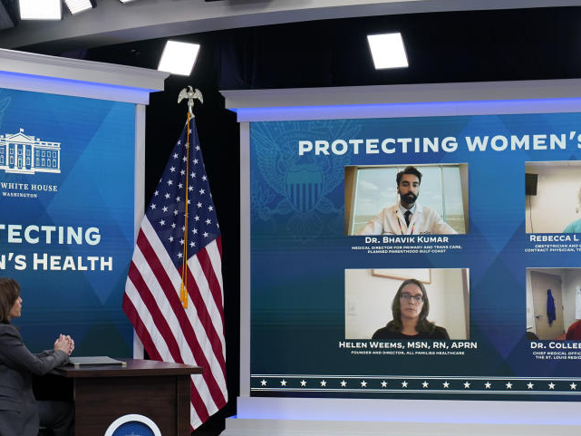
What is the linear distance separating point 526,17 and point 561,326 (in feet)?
7.87

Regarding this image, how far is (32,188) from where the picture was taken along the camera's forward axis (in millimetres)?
6526

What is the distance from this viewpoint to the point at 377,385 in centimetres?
705

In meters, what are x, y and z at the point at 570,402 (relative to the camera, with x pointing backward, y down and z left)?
(-6.75, 1.41, -2.15)

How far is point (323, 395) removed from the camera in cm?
711

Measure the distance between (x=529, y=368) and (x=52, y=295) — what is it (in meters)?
3.64

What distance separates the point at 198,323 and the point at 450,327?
6.44 feet

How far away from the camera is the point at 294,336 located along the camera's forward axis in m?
7.20

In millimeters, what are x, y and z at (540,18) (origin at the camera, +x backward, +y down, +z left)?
(-6824, -1530, -1920)

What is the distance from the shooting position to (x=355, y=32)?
7.19 m

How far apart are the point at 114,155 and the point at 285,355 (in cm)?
208

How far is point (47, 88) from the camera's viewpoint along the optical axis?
261 inches

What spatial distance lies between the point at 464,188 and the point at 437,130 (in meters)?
0.51

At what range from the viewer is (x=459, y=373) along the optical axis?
6931 millimetres

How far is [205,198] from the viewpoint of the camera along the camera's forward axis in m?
6.76

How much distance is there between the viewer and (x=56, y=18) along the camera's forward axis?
6.76 metres

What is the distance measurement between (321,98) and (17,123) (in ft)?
7.62

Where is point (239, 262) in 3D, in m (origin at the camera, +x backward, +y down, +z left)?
(-7.48, 0.37, 0.42)
